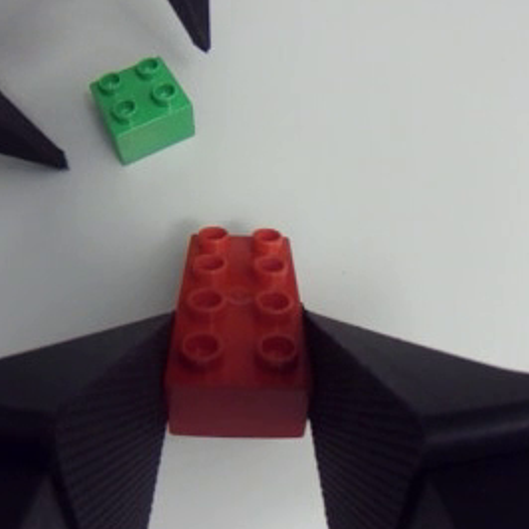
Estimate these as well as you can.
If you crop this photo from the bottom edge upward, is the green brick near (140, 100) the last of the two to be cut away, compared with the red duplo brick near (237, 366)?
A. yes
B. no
A
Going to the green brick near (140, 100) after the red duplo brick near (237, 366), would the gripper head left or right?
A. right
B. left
B
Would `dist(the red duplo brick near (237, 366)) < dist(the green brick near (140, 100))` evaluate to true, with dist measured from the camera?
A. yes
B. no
A
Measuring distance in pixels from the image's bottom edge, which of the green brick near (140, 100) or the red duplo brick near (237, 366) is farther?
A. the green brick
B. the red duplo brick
A
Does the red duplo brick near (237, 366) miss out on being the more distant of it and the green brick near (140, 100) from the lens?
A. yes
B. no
A
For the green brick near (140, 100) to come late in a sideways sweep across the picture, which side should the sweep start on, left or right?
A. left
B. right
B
